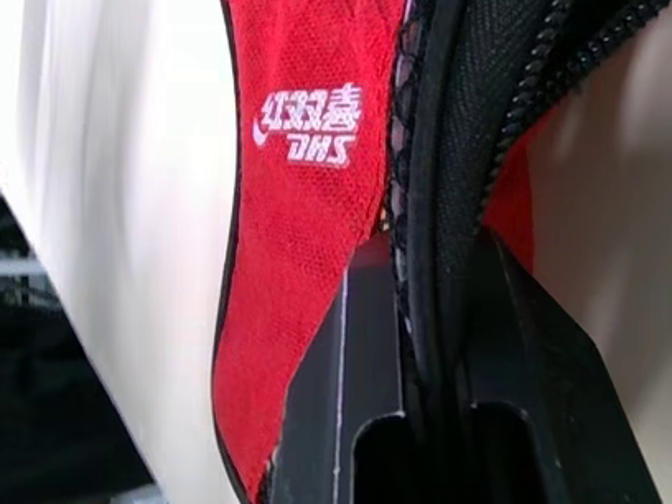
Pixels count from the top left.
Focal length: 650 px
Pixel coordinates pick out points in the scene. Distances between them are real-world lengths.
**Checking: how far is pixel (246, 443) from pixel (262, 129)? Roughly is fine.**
0.07 meters

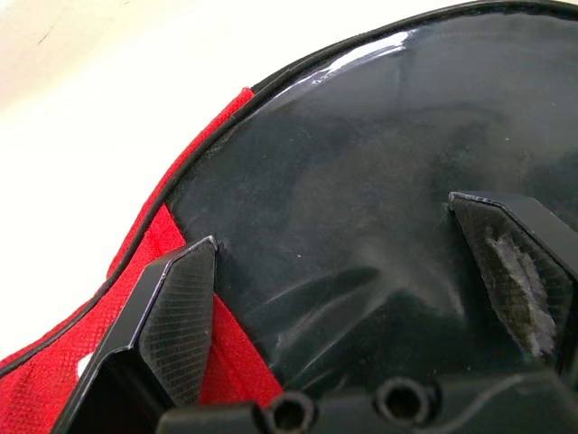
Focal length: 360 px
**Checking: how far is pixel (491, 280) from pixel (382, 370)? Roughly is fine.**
0.03 meters

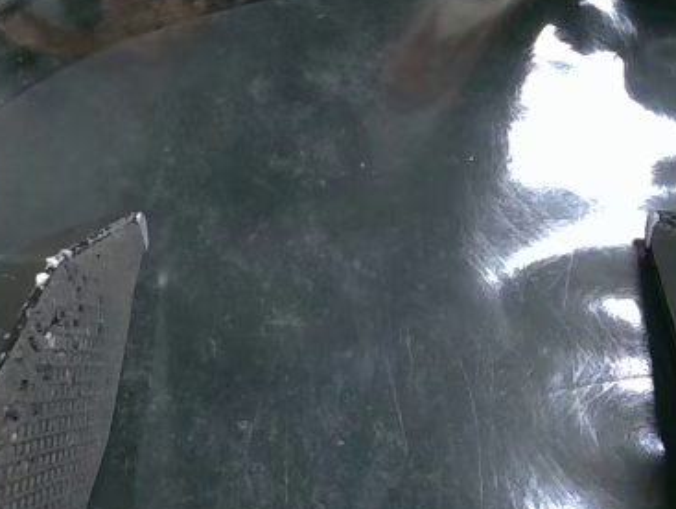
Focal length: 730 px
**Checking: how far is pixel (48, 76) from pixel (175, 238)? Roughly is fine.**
0.05 meters

